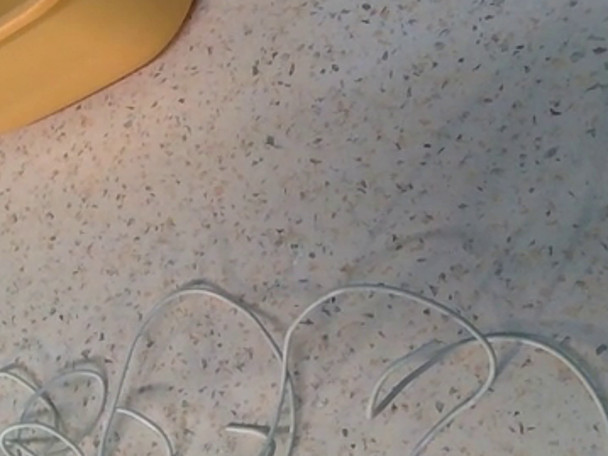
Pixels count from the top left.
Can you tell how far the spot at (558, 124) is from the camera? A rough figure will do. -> roughly 0.20 m
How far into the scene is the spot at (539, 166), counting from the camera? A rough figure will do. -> roughly 0.20 m
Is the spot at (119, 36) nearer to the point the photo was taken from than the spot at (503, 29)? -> no
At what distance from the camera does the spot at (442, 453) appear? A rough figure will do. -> roughly 0.19 m
